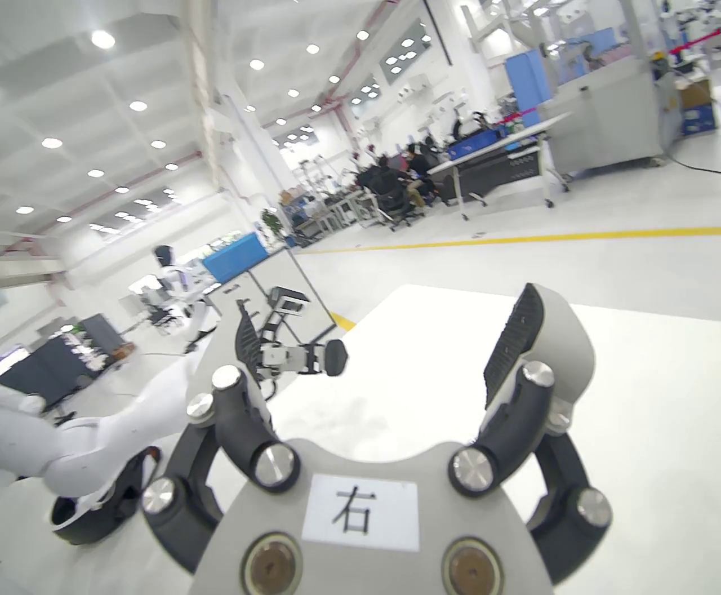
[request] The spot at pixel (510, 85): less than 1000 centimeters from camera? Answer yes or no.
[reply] yes
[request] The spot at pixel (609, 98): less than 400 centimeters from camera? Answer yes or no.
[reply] yes
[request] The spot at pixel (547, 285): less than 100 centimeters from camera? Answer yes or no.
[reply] no
